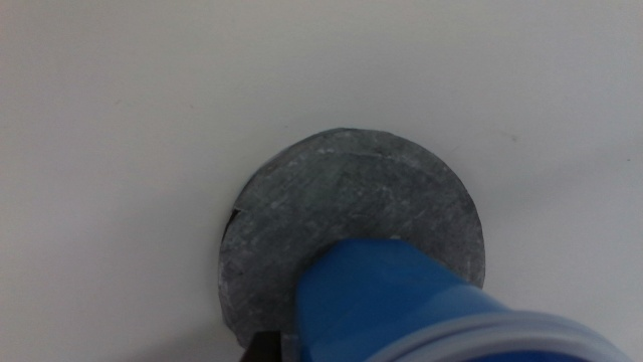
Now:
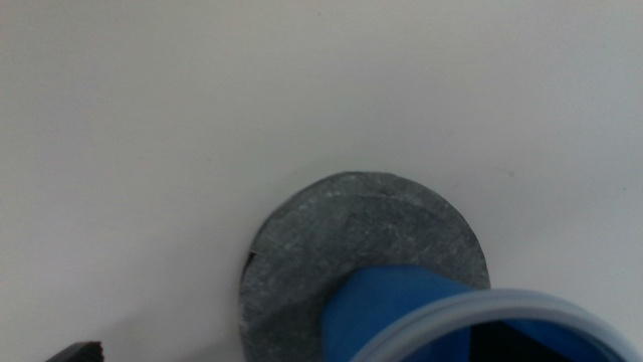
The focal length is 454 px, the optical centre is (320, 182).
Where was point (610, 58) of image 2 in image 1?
[628, 19]
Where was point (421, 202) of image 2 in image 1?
[418, 164]
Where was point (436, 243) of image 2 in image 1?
[431, 208]
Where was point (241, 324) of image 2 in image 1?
[221, 284]
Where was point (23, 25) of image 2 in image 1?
out of view
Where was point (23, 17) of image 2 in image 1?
out of view
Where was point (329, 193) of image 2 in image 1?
[321, 149]
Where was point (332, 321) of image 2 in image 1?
[317, 284]
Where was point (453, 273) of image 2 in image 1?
[447, 239]
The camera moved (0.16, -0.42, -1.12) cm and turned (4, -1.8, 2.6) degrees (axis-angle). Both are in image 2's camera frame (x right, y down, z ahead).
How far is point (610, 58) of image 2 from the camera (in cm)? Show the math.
Same point in image 1: (628, 19)
Lens distortion: small
Corrected for the turn = (628, 19) rotated by (-4, 1.8, -2.6) degrees = (635, 37)
Parallax in x = 635 - 610 = 25 px
Pixels from centre = 635 - 320 = 315 px
Depth = (focal length * move right - pixels from centre * move ahead) / parallax = (454 * 0.16 - 315 * (-1.12)) / 25 = (72.64 - (-352.8)) / 25 = 425.44 / 25 = 17.0 cm
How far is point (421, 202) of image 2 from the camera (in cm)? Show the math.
Same point in image 1: (418, 164)
Lens distortion: small
Corrected for the turn = (418, 164) rotated by (-4, 1.8, -2.6) degrees = (433, 191)
Parallax in x = 433 - 421 = 12 px
Pixels from centre = 433 - 320 = 113 px
Depth = (focal length * move right - pixels from centre * move ahead) / parallax = (454 * 0.16 - 113 * (-1.12)) / 12 = (72.64 - (-126.56)) / 12 = 199.2 / 12 = 16.6 cm
